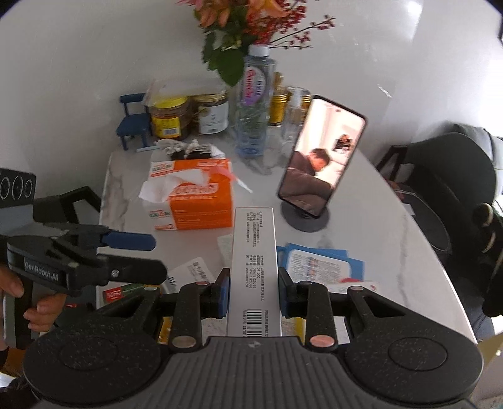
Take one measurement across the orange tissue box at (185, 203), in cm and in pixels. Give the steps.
True span ≈ 10.5 cm
Edges: (184, 160), (187, 229)
Span in pixels = sqrt((187 - 184)^2 + (229 - 160)^2) = 69 px
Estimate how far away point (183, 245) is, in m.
0.337
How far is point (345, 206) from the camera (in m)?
0.420
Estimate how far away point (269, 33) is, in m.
0.292
